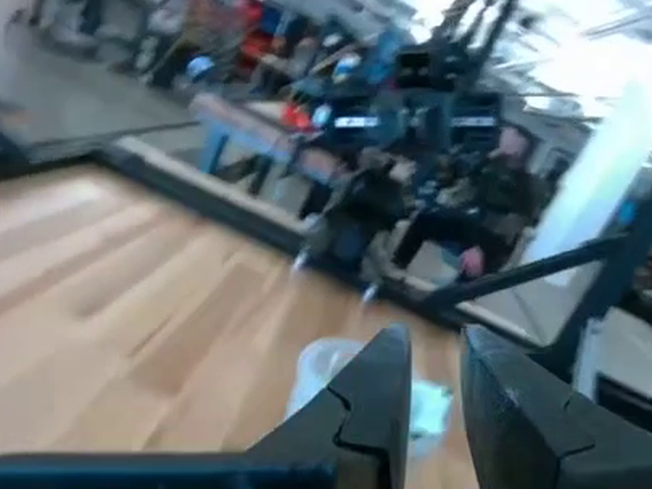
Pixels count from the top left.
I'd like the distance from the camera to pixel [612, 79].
about 163.5 in
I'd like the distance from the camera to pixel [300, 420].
about 2.6 in
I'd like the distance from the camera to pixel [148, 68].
about 189.6 in
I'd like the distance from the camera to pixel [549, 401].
about 2.7 in
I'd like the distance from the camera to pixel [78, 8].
about 187.2 in
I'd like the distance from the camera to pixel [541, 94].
about 164.5 in
